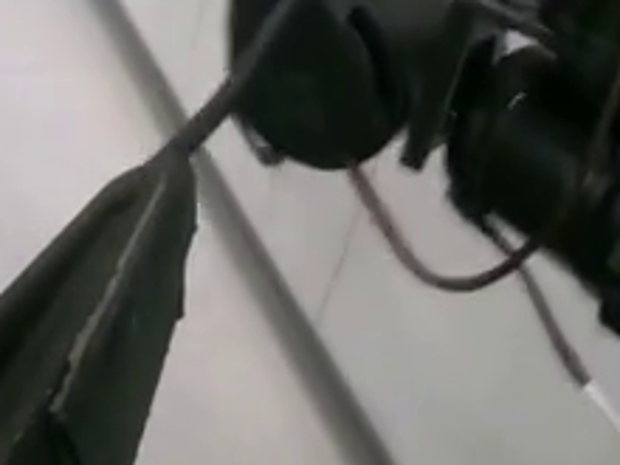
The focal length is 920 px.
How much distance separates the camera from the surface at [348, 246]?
36.0 inches
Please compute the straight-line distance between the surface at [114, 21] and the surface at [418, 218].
32.8 inches
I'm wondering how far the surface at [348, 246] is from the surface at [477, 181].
25.2 inches
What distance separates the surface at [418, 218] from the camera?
31.5 inches
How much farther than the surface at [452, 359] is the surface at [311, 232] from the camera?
7.9 inches
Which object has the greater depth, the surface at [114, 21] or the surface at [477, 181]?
the surface at [114, 21]
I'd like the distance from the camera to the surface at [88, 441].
3.6 inches
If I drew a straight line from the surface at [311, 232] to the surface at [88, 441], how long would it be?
35.0 inches
